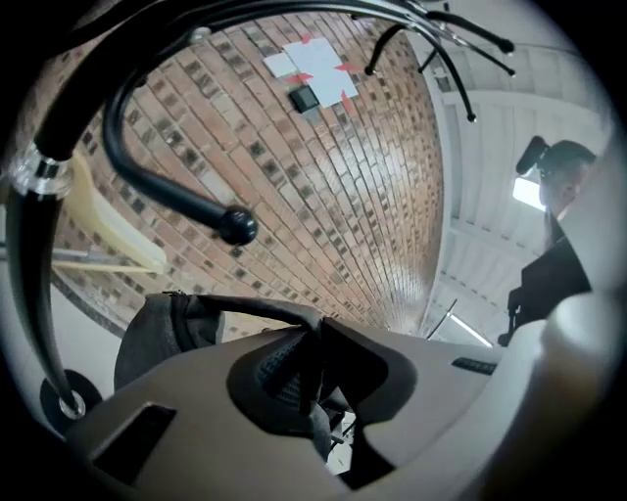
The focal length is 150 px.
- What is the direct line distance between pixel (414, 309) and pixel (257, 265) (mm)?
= 2803
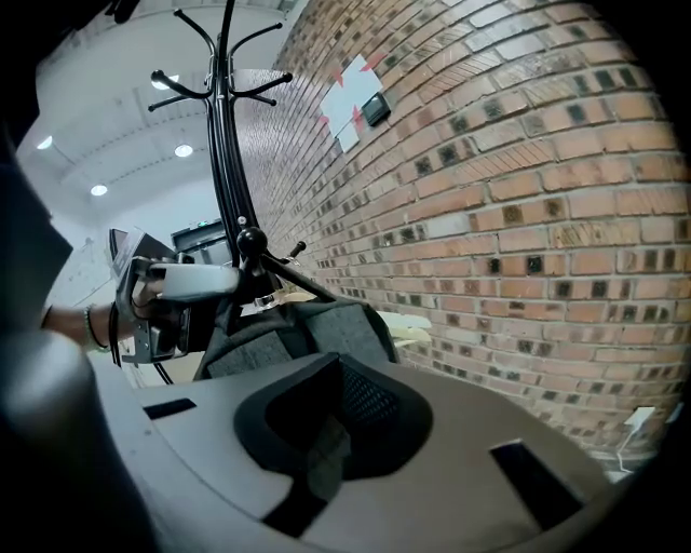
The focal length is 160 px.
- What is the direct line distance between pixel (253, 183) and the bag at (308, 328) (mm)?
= 2540
